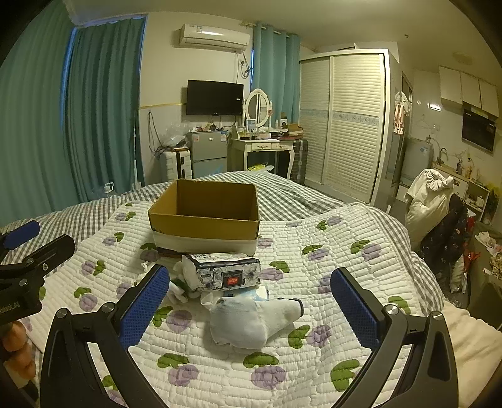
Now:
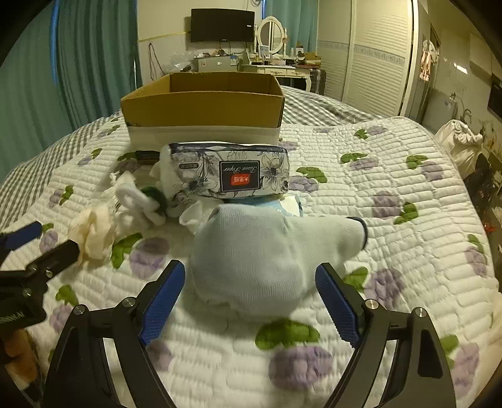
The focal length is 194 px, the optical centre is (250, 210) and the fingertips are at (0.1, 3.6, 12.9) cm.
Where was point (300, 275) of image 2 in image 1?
[263, 329]
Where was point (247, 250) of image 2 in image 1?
[237, 319]
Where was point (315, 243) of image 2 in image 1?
[272, 314]
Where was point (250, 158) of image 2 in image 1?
[238, 269]
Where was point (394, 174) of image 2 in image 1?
[339, 260]
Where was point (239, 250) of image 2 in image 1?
[233, 319]
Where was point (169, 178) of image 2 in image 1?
[195, 281]
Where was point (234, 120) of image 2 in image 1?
[227, 237]
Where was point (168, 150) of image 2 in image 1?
[193, 265]
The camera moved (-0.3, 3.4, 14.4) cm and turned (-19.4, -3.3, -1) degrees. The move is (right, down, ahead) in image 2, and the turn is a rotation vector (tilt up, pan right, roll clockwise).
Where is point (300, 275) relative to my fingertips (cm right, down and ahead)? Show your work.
Match in image 1: (263, 329)
Lens distortion: large, but it has little effect on this depth
Corrected for the turn = (263, 329) rotated by (19.4, 3.3, 1) degrees = (271, 252)
Parallax in x = 271 - 300 = -29 px
Pixels from centre = 271 - 250 = 21 px
Depth = (focal length * move right - pixels from centre * move ahead) / parallax = (194 * (-0.3) - 21 * 14.4) / (-29) = (-58.2 - 302.4) / (-29) = -360.6 / (-29) = 12.4 cm
Right of the camera: about 3.4 cm
Down from the camera: about 4.4 cm
From the fingertips = (right, down, depth) - fingertips = (3.4, 4.4, 12.4) - (0.1, 3.6, 12.9) = (3.3, 0.8, -0.5) cm
Is that point where the fingertips would close? maybe
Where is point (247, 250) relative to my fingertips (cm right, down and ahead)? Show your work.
Match in image 1: (237, 319)
Lens distortion: too large to triangulate
Estimated depth: about 11.1 cm
Right of the camera = (x - centre x) * depth / focal length = (247 - 250) * 11.1 / 194 = -0.2 cm
Down from the camera = (y - centre y) * depth / focal length = (250 - 210) * 11.1 / 194 = 2.3 cm
From the fingertips = (right, down, depth) - fingertips = (-0.2, 2.3, 11.1) - (0.1, 3.6, 12.9) = (-0.3, -1.3, -1.8) cm
Is that point where the fingertips would close? maybe
